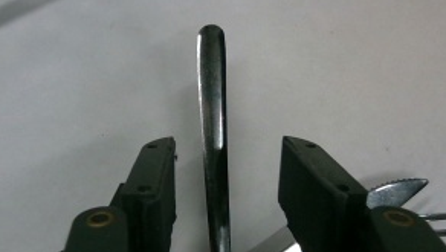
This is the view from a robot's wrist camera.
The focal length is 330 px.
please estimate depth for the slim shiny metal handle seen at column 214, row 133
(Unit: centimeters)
about 11.4cm
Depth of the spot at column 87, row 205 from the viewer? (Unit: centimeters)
about 11.5cm
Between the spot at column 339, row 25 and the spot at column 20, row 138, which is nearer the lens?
the spot at column 20, row 138
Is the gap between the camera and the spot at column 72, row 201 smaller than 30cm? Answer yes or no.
yes
